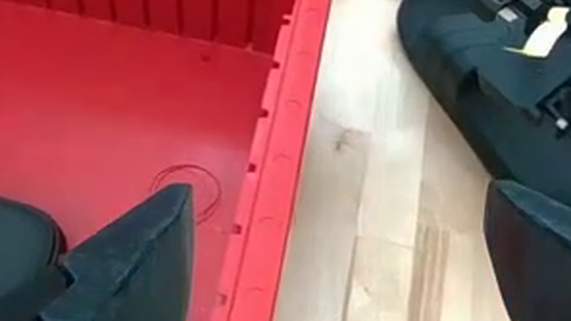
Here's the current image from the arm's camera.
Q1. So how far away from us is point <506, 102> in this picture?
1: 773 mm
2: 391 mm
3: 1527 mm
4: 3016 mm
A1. 2: 391 mm

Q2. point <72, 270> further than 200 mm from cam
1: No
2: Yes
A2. 1: No

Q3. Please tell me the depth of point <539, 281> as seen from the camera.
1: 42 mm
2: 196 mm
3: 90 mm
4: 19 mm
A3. 3: 90 mm

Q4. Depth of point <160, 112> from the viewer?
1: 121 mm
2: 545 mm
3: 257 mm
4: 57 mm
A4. 2: 545 mm

